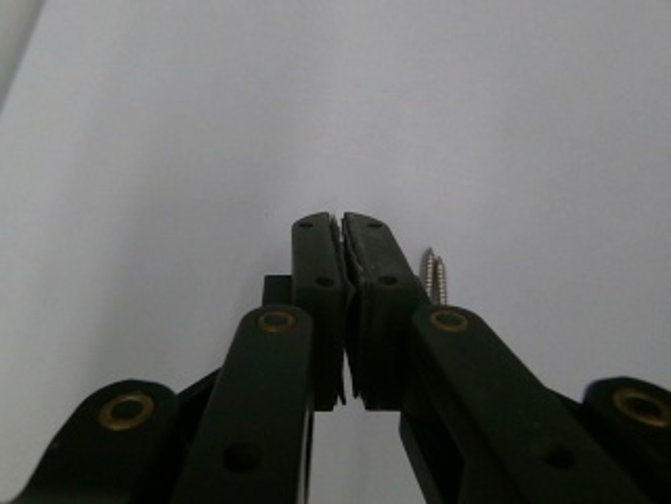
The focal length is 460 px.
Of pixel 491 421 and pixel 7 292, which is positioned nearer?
pixel 491 421

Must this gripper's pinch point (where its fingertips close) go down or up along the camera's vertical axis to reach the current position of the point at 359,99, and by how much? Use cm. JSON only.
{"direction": "up", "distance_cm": 4.8}

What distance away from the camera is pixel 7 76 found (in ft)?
0.439

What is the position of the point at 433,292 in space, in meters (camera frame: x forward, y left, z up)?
(0.129, -0.027, -0.011)

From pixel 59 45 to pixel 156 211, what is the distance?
0.208 feet

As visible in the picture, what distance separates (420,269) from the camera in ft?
0.429

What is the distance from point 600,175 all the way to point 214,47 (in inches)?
4.83

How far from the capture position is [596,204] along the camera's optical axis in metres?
0.137

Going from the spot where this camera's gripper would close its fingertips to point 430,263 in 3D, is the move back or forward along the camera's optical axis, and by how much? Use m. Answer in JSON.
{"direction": "forward", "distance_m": 0.018}

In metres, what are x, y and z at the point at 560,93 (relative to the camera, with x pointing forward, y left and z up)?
(0.142, -0.068, 0.048)

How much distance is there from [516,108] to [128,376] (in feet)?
0.450

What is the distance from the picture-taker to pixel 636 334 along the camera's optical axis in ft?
0.430

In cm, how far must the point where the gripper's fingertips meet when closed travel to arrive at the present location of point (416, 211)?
3.3

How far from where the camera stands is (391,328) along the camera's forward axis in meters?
0.081

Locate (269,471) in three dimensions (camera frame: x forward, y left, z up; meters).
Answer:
(0.047, 0.007, -0.023)

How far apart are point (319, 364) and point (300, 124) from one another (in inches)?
3.15

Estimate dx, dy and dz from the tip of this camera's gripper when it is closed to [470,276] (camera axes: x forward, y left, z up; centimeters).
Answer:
(1.9, -3.5, -0.5)

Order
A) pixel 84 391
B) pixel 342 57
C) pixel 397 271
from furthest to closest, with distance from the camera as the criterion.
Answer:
1. pixel 342 57
2. pixel 84 391
3. pixel 397 271

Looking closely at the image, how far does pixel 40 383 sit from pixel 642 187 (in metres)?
0.180

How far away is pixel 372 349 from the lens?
82 mm

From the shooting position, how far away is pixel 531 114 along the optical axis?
0.462 feet

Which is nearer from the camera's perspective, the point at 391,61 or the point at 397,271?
the point at 397,271

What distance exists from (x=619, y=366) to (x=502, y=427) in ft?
0.316

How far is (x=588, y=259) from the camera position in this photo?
5.28 inches

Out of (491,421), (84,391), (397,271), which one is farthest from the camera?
(84,391)

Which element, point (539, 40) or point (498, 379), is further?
point (539, 40)

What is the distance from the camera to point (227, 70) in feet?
0.453
